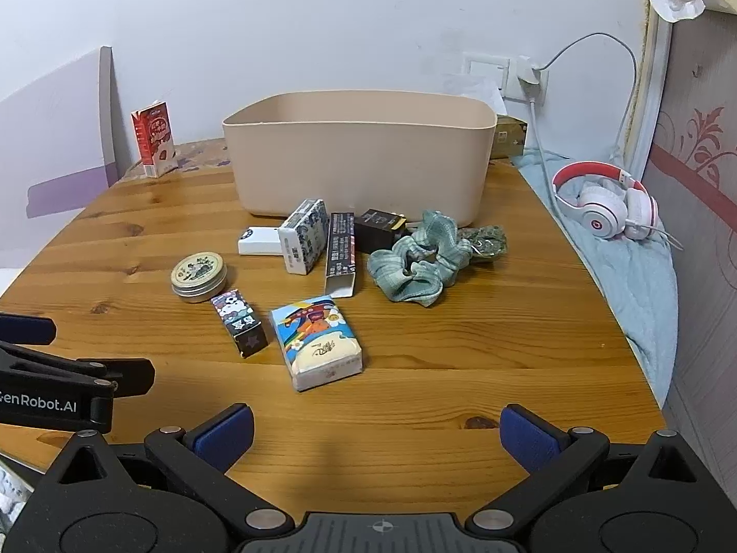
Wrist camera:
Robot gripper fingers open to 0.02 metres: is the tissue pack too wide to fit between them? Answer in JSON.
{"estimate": true}
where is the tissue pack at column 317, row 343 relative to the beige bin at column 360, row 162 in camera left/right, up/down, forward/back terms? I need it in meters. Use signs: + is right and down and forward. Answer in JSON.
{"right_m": -0.021, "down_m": 0.166, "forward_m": -0.100}
